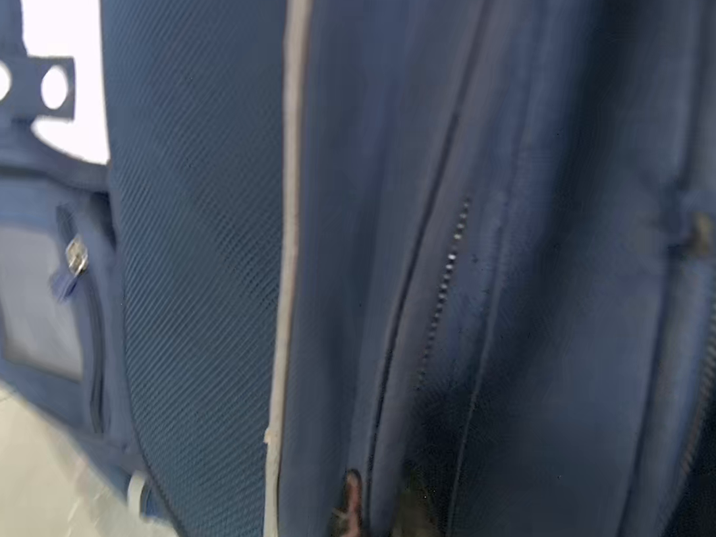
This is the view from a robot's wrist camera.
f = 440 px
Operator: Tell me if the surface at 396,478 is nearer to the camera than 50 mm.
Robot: Nope.
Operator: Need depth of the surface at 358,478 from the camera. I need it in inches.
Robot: About 3.1 in.
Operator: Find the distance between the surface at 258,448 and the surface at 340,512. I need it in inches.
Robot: About 2.5 in.
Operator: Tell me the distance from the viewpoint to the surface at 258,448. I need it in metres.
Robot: About 0.139 m.
